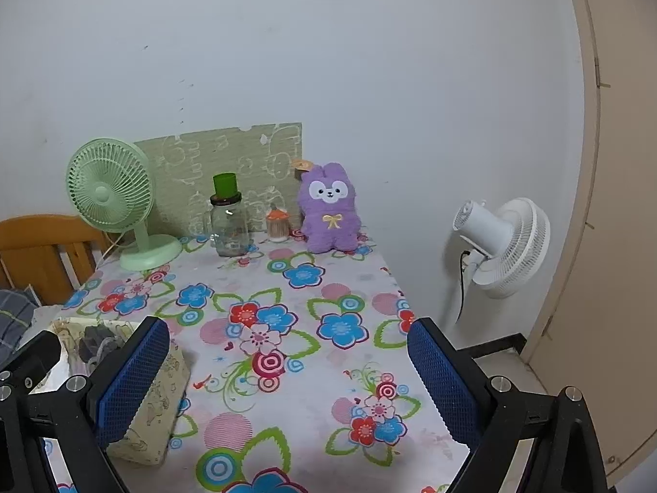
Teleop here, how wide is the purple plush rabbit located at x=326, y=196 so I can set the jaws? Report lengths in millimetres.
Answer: Approx. 121 millimetres.
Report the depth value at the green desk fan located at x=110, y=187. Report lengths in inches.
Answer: Approx. 20.7 inches.
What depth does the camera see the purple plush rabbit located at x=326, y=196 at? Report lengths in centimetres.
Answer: Approx. 68.0 centimetres.
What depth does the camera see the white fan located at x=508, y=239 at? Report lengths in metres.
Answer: Approx. 0.616 metres.
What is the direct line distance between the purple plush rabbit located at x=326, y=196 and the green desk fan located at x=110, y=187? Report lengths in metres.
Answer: Approx. 0.475 metres.
